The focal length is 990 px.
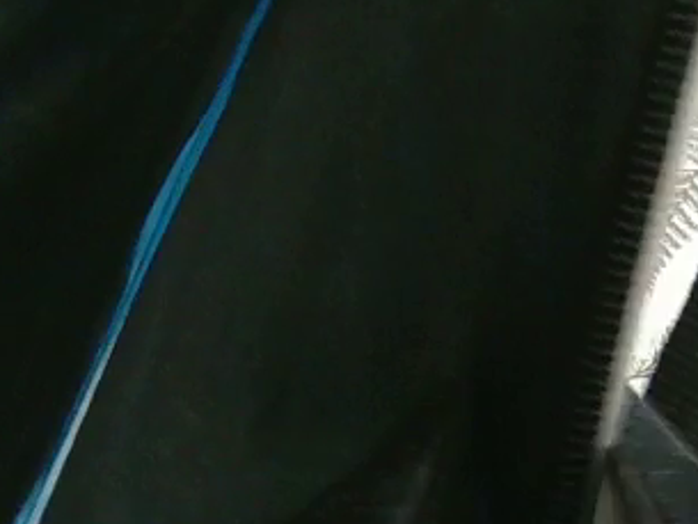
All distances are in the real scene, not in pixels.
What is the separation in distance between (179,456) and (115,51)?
59mm

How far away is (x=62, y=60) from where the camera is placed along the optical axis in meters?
0.139

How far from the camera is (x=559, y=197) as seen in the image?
0.379 ft

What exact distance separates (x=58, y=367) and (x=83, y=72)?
0.043m

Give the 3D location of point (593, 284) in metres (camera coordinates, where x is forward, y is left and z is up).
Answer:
(0.109, -0.028, -0.003)

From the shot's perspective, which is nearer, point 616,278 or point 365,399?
point 616,278

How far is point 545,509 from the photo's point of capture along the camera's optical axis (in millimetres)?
113

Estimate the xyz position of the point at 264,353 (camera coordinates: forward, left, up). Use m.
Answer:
(0.148, 0.011, -0.013)

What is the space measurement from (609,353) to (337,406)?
49 mm

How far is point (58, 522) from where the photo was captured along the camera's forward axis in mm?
158

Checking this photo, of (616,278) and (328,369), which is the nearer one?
(616,278)

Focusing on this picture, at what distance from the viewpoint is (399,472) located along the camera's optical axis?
105 millimetres

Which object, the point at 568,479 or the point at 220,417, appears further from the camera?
the point at 220,417

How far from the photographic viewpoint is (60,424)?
157mm

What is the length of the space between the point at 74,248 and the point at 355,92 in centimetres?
4.6

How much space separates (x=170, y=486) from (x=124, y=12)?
2.67 inches

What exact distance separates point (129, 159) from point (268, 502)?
5.3cm

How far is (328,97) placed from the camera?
0.465 ft

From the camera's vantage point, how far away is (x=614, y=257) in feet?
0.352

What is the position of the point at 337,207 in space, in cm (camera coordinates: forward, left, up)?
(14.2, 0.1, 0.8)

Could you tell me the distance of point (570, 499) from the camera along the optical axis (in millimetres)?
110
